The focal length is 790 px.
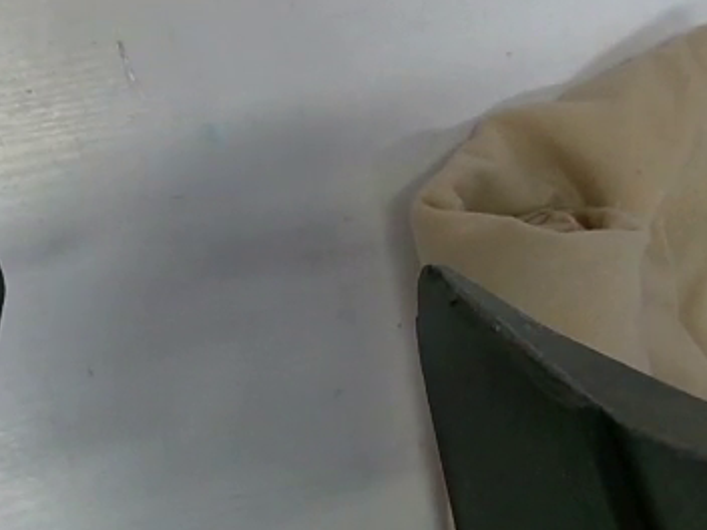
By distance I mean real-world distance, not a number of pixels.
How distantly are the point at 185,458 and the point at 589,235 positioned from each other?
140 mm

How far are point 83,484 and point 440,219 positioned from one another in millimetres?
135

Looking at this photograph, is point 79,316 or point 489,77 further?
point 489,77

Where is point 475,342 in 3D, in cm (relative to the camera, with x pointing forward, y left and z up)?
(11.9, -1.7, -1.1)

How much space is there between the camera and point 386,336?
0.26m

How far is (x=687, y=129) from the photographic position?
0.891 ft

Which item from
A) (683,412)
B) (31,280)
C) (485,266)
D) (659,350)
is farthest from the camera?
(659,350)

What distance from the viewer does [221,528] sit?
0.826ft

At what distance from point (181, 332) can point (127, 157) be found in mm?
56

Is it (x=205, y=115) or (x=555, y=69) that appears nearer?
(x=205, y=115)

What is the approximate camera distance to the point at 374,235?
0.841 ft

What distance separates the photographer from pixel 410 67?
254mm

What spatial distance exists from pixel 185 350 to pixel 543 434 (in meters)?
0.16

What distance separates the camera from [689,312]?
29.7 centimetres

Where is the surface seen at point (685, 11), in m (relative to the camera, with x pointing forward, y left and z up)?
(0.283, -0.115, 0.089)

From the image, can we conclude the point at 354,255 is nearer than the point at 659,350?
Yes

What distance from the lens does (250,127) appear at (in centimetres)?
23.9

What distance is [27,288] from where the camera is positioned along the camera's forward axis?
0.22 meters

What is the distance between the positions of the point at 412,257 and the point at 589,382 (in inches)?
6.55

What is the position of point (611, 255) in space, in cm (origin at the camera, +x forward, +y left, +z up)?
(25.0, -7.6, 0.3)

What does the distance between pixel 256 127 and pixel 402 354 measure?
88mm

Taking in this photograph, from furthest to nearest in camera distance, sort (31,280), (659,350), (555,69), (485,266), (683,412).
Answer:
(659,350)
(555,69)
(485,266)
(31,280)
(683,412)

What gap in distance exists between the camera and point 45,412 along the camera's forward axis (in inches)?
9.04
